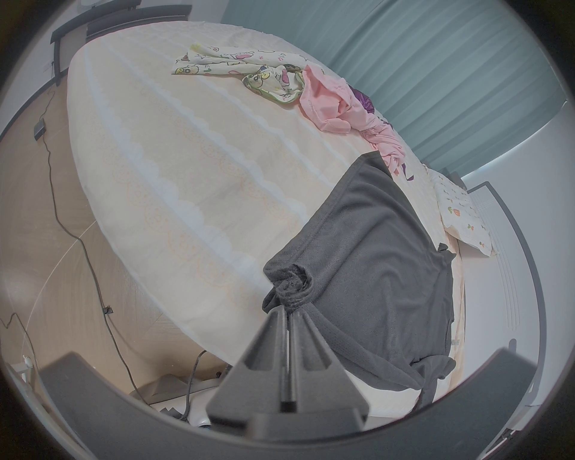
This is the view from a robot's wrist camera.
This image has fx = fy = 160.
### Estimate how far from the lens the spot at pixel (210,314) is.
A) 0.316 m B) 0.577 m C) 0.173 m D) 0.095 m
D

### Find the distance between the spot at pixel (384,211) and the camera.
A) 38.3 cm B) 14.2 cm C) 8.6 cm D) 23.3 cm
D

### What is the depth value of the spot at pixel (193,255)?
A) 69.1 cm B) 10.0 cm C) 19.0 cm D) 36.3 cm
B

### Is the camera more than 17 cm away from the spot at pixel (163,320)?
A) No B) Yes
B

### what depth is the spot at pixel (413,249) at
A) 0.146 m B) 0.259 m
B

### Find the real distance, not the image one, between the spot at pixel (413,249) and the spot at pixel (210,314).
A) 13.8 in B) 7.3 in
A

